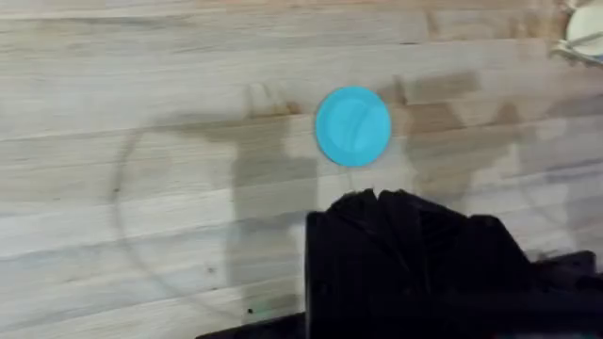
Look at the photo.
Question: Do you know how wide the pale blue plate is?
Answer: 11.3 cm

